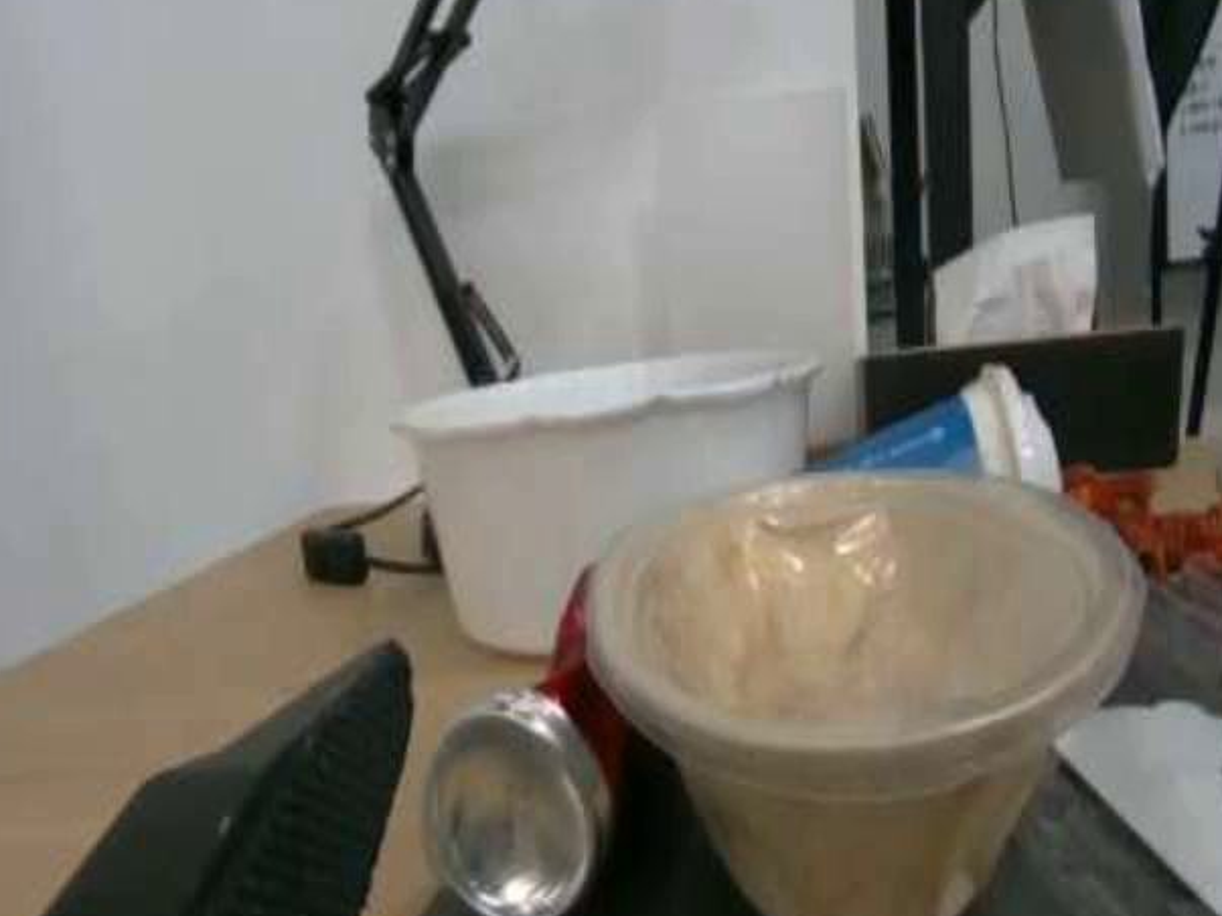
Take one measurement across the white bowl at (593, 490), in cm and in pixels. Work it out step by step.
Physical size ≈ 18.1 cm
Opposite edges: (439, 543), (808, 418)
Size in the image = √((808 − 439)² + (543 − 418)²) = 390 px
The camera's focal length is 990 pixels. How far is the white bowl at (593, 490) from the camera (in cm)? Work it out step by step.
Distance = focal length × physical size / size in the image = 990 × 18.1 / 390 = 45.9 cm
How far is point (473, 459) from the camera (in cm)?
43.7
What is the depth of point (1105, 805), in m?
0.29
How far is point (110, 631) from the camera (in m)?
0.59
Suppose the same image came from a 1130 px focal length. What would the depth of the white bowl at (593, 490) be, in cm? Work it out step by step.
Distance = focal length × physical size / size in the image = 1130 × 18.1 / 390 = 52.4 cm
